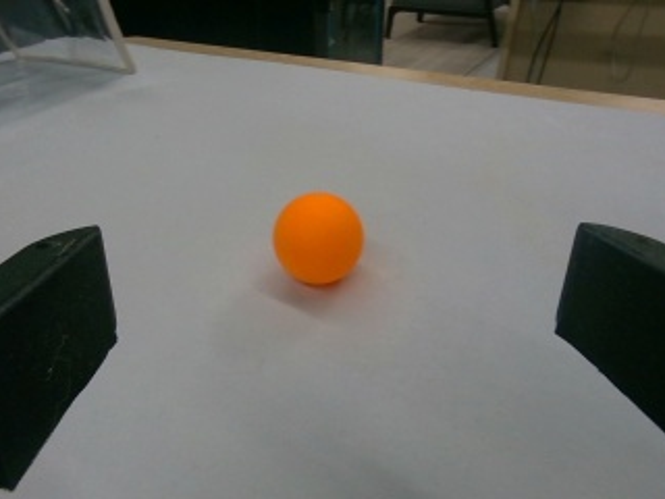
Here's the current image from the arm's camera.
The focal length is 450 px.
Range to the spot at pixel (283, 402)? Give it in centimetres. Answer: Its depth is about 15.6cm.
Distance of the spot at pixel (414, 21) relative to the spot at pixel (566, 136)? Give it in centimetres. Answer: They're about 333.2cm apart.
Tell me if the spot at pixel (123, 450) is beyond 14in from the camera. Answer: no
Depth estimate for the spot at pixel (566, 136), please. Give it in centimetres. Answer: 31.7cm.
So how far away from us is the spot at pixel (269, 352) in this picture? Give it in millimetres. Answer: 174mm, roughly.
